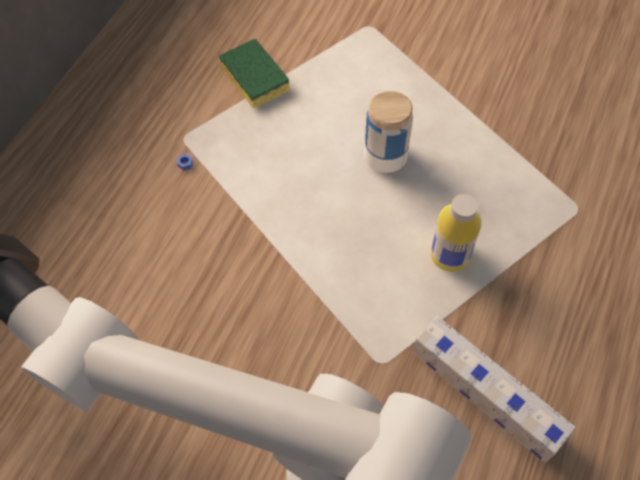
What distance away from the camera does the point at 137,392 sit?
0.65 metres

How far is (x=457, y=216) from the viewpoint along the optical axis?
848 millimetres

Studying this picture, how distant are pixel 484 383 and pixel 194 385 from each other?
0.35m

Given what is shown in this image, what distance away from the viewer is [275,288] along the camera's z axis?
935 mm

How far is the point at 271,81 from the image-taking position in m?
1.07

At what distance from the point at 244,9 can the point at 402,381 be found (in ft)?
2.15

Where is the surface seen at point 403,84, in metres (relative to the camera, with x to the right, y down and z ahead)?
(0.125, -0.232, 1.096)

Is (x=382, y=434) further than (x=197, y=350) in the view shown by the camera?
No

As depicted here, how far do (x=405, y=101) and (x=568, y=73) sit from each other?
0.32 metres

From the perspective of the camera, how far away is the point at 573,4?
46.23 inches

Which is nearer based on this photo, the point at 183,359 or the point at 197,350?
the point at 183,359

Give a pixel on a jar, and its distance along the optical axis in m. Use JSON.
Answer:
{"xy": [388, 131], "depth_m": 0.937}

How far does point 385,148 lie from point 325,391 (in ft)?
1.36

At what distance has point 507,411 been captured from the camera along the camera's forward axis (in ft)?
2.65

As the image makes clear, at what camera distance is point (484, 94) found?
1.09 meters

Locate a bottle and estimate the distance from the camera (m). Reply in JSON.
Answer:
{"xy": [456, 234], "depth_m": 0.866}

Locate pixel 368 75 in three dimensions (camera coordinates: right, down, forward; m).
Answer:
(0.073, -0.247, 1.105)

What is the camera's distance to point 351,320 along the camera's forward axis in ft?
2.99

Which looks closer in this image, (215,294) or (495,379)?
(495,379)
